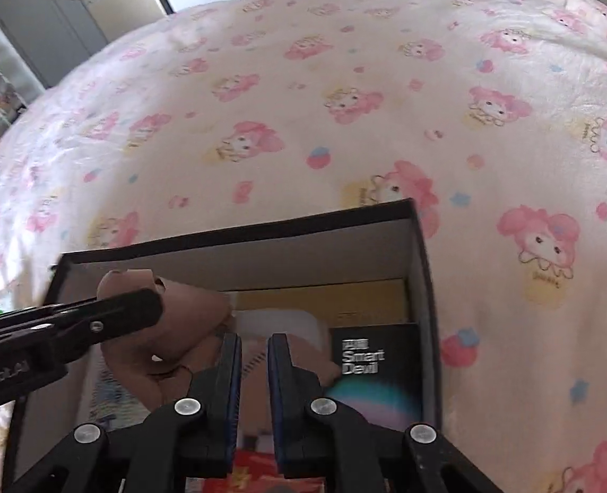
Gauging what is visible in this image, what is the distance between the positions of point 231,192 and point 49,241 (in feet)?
1.021

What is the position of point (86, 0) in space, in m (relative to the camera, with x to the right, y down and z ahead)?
(-1.221, -1.542, 1.226)

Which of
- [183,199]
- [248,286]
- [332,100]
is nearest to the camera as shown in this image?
[248,286]

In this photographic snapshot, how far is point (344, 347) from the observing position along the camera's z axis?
0.678 feet

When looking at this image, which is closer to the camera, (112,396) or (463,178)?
(112,396)

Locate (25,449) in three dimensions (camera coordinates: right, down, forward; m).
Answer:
(-0.225, 0.173, 0.157)

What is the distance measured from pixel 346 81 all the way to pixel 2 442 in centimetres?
70.4

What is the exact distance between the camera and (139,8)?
137.3cm

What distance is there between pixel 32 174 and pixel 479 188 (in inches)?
32.19

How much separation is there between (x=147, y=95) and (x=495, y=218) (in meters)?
0.626

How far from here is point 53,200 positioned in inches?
17.40

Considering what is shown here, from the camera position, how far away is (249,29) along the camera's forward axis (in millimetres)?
643

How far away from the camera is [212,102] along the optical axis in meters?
0.476

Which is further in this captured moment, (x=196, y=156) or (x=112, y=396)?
(x=196, y=156)

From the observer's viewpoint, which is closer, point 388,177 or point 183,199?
point 388,177

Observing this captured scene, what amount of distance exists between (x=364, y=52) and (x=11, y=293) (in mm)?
696

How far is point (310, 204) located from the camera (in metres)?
0.329

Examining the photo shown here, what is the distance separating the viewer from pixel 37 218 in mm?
430

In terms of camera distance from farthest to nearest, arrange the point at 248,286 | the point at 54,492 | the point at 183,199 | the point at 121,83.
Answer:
1. the point at 121,83
2. the point at 183,199
3. the point at 248,286
4. the point at 54,492

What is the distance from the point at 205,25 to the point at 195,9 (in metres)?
0.204

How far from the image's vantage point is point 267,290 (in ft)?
0.887

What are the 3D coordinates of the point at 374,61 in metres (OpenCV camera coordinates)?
(0.123, -0.292, 0.455)

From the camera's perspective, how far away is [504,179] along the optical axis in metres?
0.277
